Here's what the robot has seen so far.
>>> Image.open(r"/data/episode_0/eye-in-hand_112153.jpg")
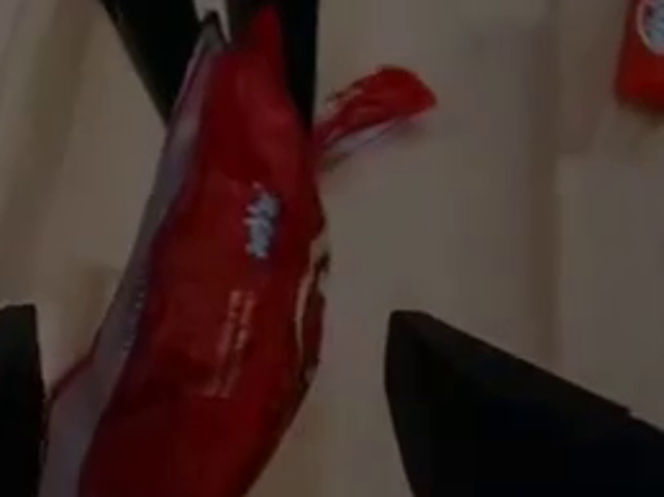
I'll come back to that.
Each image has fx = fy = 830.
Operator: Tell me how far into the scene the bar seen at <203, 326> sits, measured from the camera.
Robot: Looks like 11.3 cm.
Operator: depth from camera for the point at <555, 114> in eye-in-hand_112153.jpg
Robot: 43.9 cm or so.
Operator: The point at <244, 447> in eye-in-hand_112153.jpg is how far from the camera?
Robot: Around 10.7 cm.
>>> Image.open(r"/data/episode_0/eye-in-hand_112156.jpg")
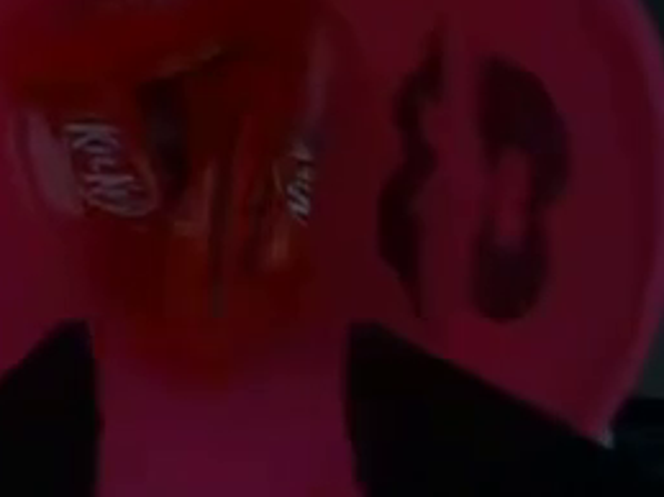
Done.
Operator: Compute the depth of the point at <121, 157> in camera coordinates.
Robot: The depth is 22.4 cm.
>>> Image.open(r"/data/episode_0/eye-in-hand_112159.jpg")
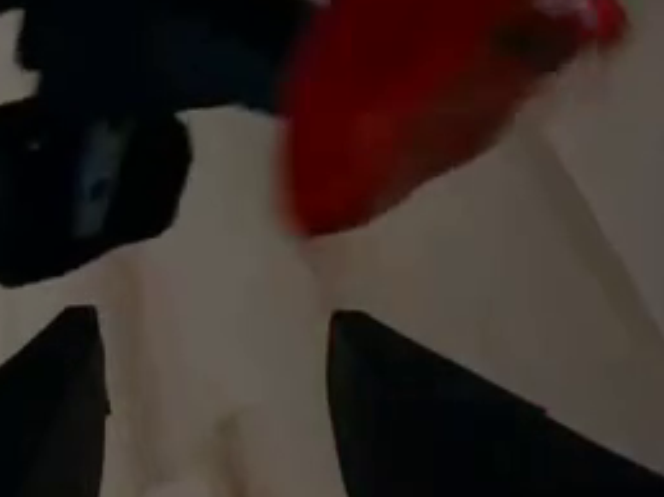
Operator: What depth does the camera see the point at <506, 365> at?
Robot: The camera is 41.7 cm from the point at <506, 365>.
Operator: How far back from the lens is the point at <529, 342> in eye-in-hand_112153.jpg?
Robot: It's about 39.7 cm away.
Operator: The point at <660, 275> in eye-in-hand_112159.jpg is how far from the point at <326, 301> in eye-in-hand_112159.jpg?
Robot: It's about 15.9 cm.
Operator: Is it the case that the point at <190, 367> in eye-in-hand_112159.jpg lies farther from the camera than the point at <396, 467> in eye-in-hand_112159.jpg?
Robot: yes
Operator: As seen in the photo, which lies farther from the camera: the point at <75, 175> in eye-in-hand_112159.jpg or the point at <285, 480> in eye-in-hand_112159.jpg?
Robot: The point at <285, 480> in eye-in-hand_112159.jpg is further.
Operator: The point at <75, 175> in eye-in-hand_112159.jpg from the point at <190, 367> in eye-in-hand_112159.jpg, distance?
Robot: That's roughly 30.5 cm.
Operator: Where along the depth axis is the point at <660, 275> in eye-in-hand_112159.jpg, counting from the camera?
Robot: Depth: 40.7 cm.
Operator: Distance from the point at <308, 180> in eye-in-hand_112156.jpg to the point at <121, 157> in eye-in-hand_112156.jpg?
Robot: Estimated: 5.4 cm.
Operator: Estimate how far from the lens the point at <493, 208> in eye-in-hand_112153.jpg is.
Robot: The depth is 42.1 cm.
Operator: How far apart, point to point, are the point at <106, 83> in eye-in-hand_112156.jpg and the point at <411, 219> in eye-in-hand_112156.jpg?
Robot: Somewhere around 8.8 cm.
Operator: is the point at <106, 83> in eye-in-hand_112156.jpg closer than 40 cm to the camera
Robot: yes
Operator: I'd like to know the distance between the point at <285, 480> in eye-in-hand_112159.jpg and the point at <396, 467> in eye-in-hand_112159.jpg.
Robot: Roughly 36.3 cm in a straight line.
